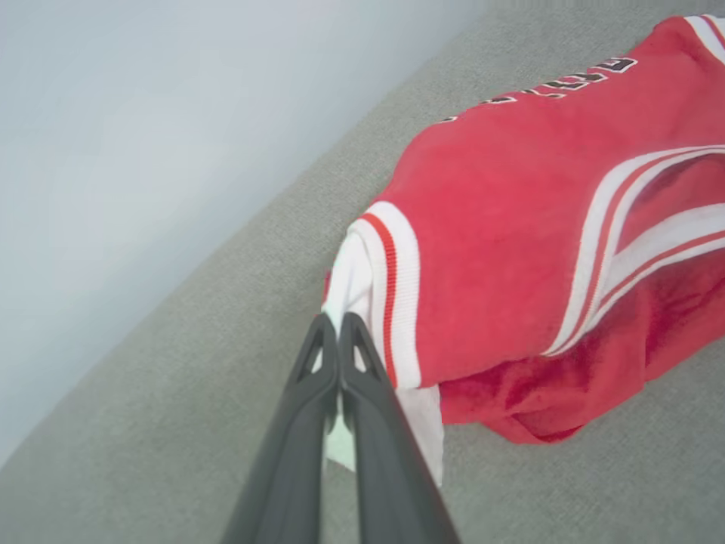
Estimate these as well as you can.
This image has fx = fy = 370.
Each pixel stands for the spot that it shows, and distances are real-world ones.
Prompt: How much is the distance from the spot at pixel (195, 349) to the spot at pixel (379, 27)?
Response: Around 36.8 centimetres.

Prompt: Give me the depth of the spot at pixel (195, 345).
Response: Around 28.3 centimetres.

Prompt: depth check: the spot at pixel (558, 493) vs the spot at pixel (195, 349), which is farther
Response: The spot at pixel (195, 349).

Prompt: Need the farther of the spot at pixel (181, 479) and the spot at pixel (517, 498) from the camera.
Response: The spot at pixel (181, 479).

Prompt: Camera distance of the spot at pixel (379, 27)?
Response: Around 38.4 centimetres.

